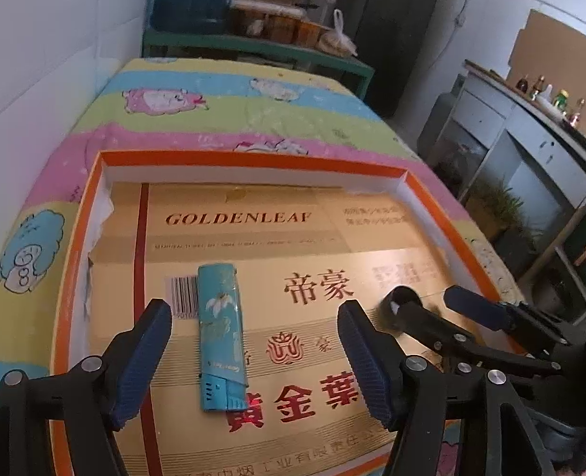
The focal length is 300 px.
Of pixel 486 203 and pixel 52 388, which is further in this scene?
pixel 486 203

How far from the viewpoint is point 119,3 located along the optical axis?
1.128 feet

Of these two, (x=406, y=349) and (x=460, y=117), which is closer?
(x=406, y=349)

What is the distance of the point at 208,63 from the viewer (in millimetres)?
522

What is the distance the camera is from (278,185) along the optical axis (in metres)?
0.263

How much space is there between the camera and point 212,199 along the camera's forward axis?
0.743 ft

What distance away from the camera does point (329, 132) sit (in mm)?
395

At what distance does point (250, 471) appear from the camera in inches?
4.25

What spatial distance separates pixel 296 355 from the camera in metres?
0.158

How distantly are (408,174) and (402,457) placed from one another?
0.299 m

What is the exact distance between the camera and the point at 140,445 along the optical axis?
3.93 inches

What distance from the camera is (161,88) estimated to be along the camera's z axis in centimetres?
37.5

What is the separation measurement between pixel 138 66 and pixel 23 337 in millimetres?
541

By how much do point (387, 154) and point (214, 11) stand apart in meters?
0.776

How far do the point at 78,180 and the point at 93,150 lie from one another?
49 mm

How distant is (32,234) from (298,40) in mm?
1054

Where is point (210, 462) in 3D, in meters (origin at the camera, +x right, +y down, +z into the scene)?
(-0.035, 0.107, 0.106)

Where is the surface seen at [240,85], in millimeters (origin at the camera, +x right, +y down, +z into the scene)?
(-84, -259, 450)

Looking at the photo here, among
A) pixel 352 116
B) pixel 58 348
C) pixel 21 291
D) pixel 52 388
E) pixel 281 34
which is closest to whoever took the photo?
pixel 52 388

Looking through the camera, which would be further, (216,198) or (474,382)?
(216,198)

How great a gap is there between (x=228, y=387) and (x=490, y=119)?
148.3cm

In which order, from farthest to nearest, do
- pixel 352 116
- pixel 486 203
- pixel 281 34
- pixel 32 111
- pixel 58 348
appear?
pixel 486 203 > pixel 281 34 > pixel 352 116 > pixel 32 111 > pixel 58 348

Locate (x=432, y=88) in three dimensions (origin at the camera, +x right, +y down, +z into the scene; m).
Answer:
(1.124, -1.129, 1.903)
